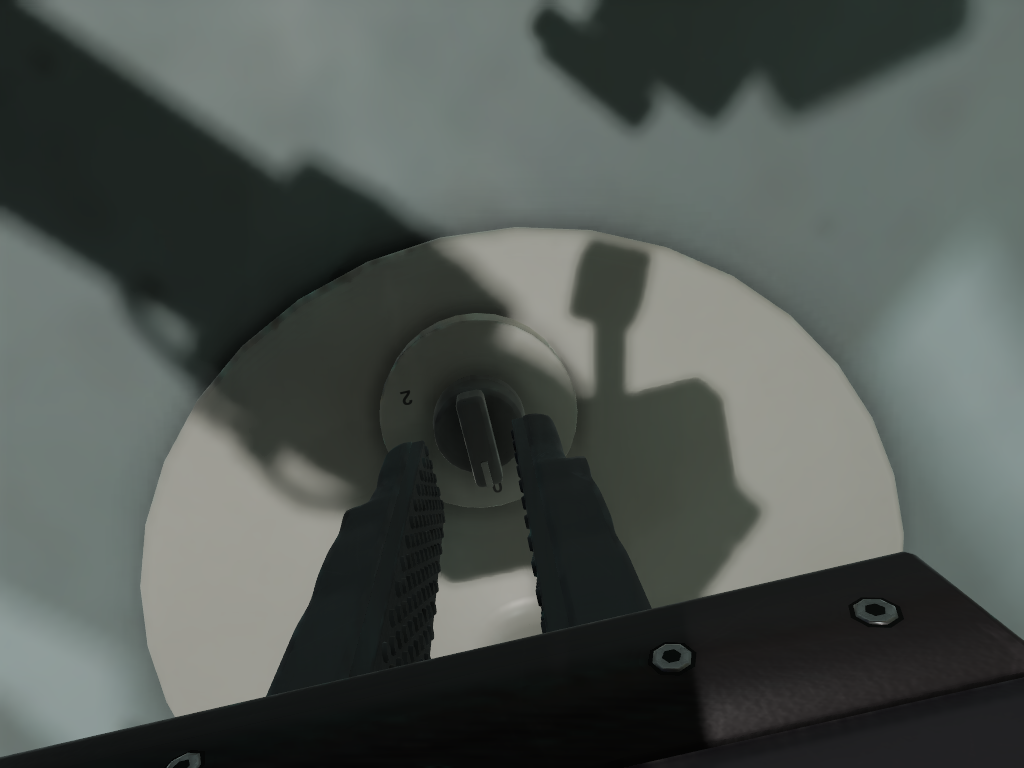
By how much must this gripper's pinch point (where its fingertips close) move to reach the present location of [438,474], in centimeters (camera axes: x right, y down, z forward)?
(-1.7, 0.9, 4.8)

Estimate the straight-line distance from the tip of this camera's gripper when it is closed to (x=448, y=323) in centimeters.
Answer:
5.9

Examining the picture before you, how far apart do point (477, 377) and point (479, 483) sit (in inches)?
1.43

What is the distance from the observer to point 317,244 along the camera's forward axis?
24.4 centimetres

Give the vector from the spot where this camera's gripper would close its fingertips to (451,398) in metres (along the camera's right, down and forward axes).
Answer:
(-0.010, -0.019, 0.026)

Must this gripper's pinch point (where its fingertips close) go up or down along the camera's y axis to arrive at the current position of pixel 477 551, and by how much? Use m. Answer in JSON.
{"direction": "down", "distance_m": 0.039}

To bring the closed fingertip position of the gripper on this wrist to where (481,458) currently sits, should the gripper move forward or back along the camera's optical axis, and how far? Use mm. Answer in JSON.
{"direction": "forward", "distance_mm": 20}

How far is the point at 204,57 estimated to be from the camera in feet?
0.741

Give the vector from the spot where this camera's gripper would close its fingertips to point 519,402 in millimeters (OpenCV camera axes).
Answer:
(12, -17, 36)

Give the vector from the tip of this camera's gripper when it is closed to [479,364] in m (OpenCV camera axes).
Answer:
(-0.001, -0.030, 0.039)

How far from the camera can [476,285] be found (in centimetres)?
23.4

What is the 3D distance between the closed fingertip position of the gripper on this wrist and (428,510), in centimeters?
2.6

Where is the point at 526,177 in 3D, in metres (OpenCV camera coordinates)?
(0.005, -0.077, 0.242)

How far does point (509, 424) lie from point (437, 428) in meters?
0.024

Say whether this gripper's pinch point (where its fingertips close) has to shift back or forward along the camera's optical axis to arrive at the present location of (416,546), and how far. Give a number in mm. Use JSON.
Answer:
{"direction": "back", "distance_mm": 46}

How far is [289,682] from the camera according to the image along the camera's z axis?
91 millimetres

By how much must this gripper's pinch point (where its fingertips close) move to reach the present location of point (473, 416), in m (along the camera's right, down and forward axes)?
(-0.002, -0.014, 0.016)

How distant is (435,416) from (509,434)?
25mm

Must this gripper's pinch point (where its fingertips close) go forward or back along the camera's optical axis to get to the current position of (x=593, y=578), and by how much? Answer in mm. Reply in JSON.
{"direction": "back", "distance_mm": 86}

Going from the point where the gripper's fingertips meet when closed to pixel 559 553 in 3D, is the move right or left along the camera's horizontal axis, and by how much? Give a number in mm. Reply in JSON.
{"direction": "right", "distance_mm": 18}
